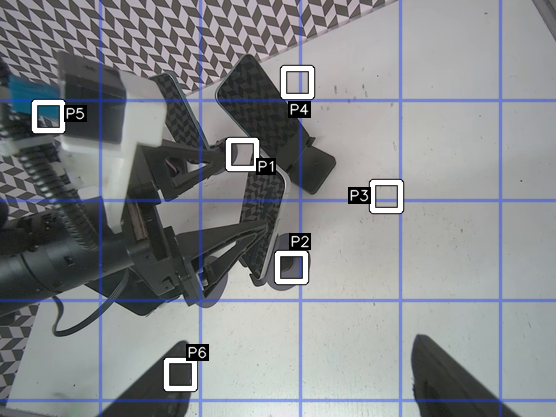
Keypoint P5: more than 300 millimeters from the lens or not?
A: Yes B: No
B
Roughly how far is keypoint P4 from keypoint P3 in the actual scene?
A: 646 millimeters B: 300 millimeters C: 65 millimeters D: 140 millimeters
B
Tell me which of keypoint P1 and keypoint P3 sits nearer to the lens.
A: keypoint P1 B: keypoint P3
B
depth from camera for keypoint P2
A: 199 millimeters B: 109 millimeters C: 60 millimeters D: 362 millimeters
D
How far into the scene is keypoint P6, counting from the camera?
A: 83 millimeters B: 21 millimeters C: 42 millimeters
A
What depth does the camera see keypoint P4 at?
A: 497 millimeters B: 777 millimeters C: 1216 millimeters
A
